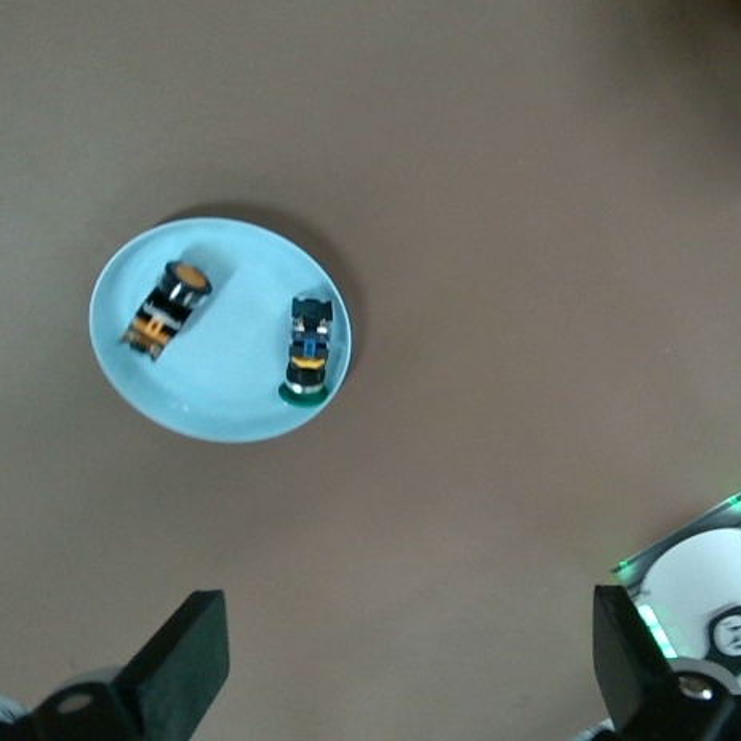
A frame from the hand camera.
Prompt: Ignore everything else; how wide is the light blue plate? (Unit: millimeters) Answer in JSON.
Response: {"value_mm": 185}

Prompt: What's the distance to the light blue plate from the camera position? (Unit: millimeters) Answer in JSON.
Response: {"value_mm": 494}

